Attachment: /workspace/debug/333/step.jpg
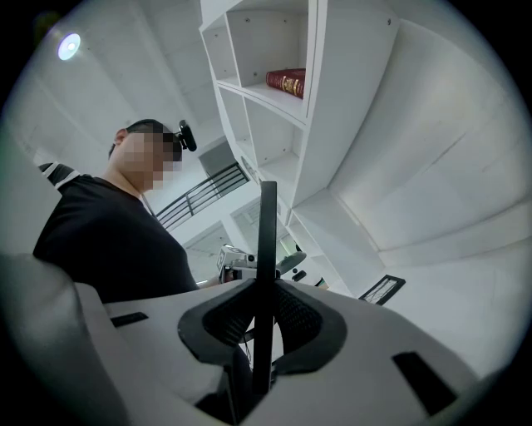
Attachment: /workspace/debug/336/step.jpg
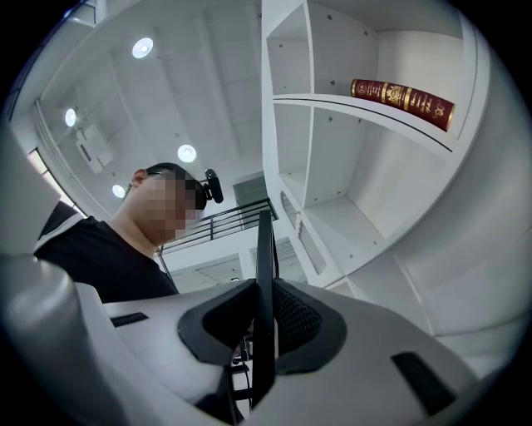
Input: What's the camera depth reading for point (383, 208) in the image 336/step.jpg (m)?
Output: Point (383, 208) in the image 336/step.jpg sits about 0.37 m away.
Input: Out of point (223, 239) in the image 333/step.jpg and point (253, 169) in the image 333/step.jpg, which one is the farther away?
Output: Point (223, 239) in the image 333/step.jpg is farther.
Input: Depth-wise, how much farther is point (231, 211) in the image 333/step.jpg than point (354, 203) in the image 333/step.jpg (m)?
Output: Approximately 1.87 m.
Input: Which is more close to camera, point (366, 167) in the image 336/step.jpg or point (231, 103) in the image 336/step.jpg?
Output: It looks like point (366, 167) in the image 336/step.jpg is nearer.
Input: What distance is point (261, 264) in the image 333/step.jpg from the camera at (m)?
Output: Around 0.11 m.
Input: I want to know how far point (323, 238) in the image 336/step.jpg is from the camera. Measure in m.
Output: It's about 0.44 m away.
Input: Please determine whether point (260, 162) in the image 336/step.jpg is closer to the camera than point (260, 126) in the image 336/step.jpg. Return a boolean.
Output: false
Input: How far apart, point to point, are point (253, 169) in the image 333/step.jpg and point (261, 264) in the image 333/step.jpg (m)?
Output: About 0.70 m, straight-line.
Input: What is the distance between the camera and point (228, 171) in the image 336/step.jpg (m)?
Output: 3.67 m or so.
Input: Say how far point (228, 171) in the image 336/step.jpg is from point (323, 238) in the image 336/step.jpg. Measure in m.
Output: My estimate is 3.82 m.
